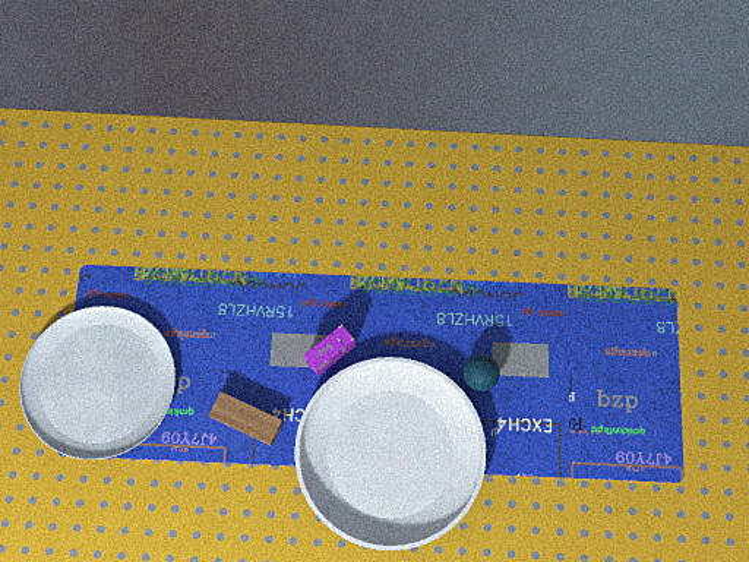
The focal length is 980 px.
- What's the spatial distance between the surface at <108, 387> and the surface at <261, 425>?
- 18cm.
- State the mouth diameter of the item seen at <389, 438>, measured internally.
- 19cm.
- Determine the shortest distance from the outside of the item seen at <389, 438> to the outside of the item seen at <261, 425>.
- 2cm.
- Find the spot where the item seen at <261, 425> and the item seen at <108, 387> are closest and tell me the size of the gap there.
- 5cm.
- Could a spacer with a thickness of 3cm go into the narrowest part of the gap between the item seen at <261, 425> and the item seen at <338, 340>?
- Yes.
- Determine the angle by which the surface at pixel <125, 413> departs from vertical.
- 90°.
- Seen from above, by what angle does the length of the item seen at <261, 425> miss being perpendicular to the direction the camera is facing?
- 25°.
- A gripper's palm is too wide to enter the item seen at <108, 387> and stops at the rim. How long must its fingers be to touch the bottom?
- 1cm.
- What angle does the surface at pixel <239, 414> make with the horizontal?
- 0°.
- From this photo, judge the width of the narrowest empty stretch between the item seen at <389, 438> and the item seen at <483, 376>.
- 1cm.
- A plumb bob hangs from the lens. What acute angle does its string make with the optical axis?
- 16°.
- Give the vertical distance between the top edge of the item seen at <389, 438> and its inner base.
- 2cm.
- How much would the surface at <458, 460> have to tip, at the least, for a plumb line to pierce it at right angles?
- 17°.
